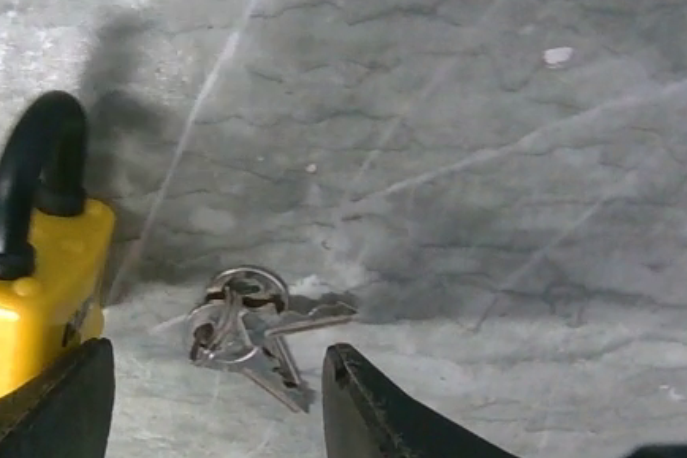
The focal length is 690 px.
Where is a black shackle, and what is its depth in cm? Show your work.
Location: (34, 176)
Edge pixels: (16, 278), (65, 92)
Apparent size = √((65 - 16)² + (278 - 92)²) = 192 px
True size ≈ 3.4 cm
Depth = focal length × true size / apparent size = 690 × 3.4 / 192 = 12.2 cm
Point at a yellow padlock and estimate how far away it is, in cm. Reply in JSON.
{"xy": [16, 271], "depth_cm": 11.9}
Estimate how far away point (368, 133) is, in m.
0.132
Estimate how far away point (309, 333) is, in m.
0.165
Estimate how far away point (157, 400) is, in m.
0.191
